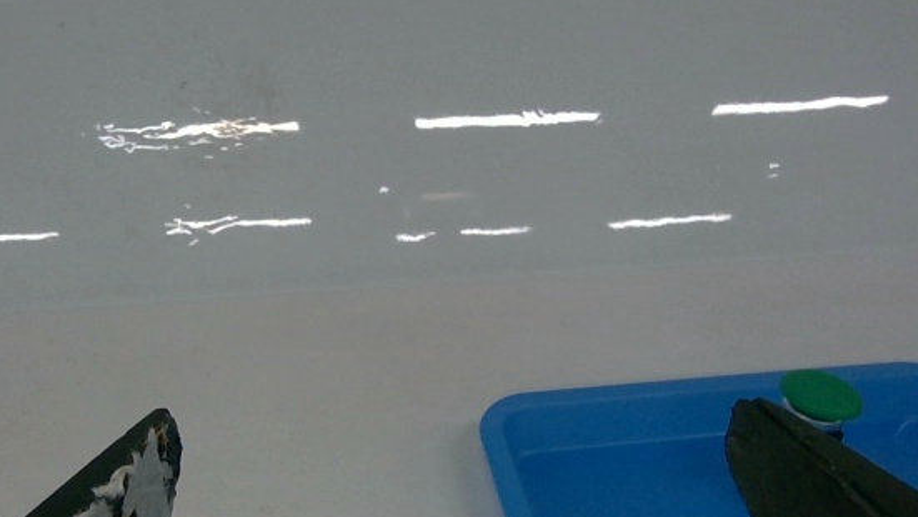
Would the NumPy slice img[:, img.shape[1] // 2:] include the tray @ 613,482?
yes

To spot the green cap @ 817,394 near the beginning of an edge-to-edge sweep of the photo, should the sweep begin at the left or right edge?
right

